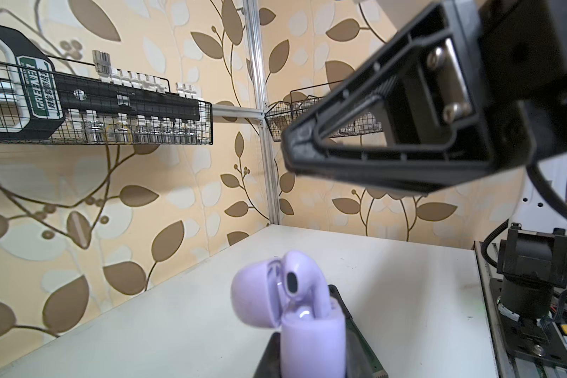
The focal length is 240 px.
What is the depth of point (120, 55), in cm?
53.2
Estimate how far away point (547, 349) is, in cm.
33.0
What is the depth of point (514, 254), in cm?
34.6
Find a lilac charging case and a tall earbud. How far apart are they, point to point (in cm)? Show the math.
Lilac charging case: pixel (313, 339), depth ≈ 6.4 cm
Tall earbud: pixel (303, 277), depth ≈ 7.3 cm
Difference across the image ≈ 1.4 cm
Depth difference = 7.3 - 6.4 = 0.9 cm
Straight-line distance = √(difference across the image² + depth difference²) = √(1.4² + 0.9²) = 1.7 cm
